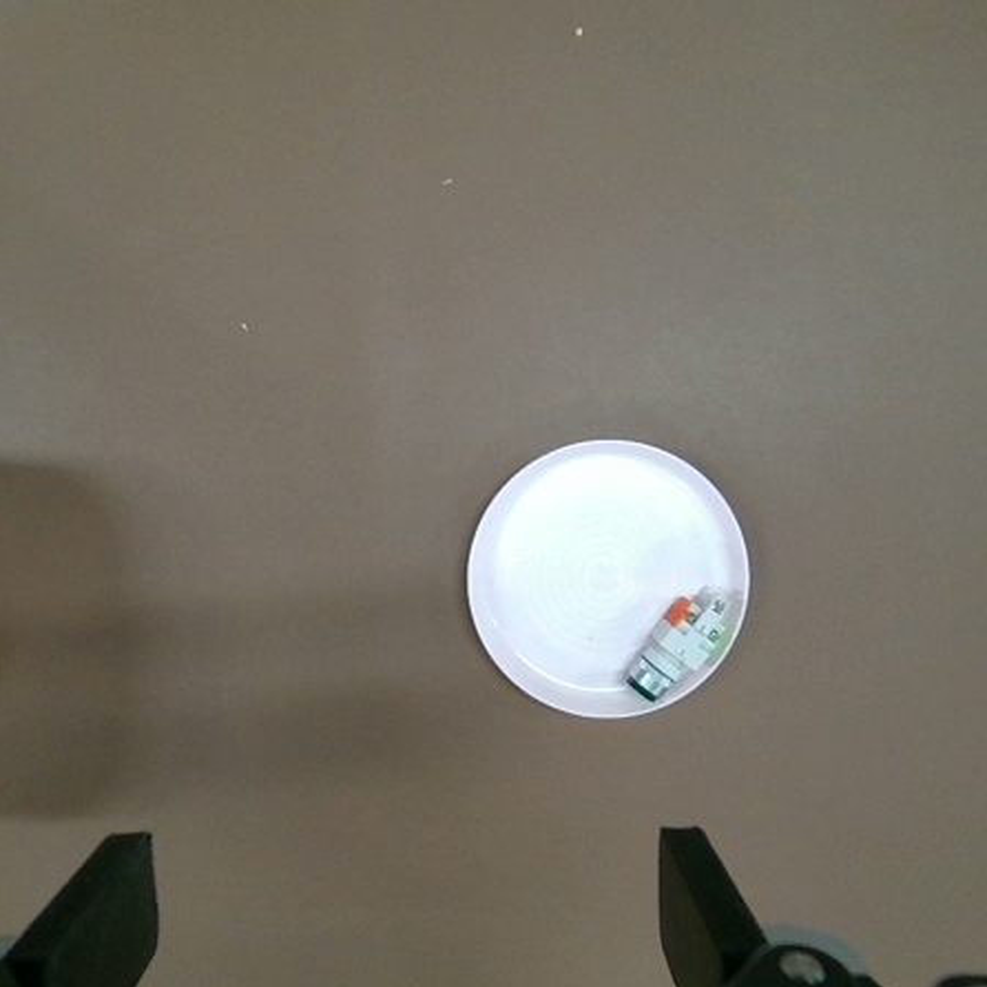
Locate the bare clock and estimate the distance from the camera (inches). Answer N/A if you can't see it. N/A
